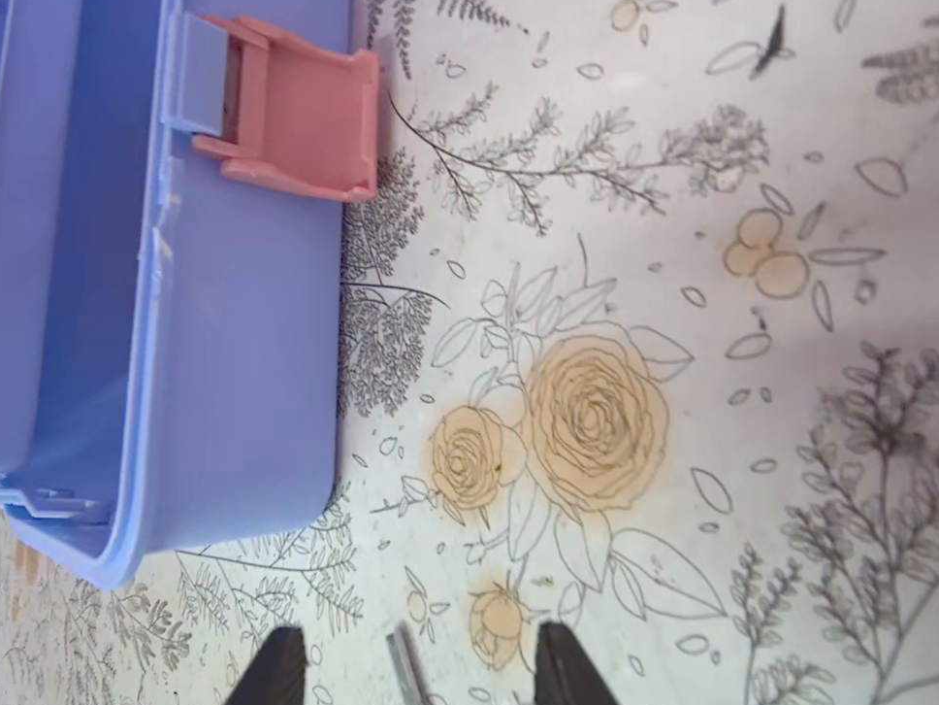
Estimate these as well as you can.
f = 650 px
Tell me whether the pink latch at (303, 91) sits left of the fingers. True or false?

true

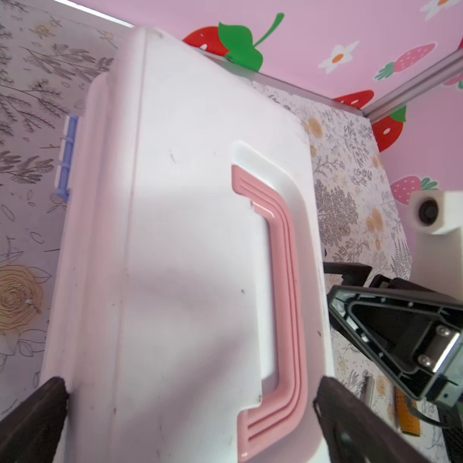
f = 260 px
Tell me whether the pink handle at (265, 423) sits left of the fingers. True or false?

false

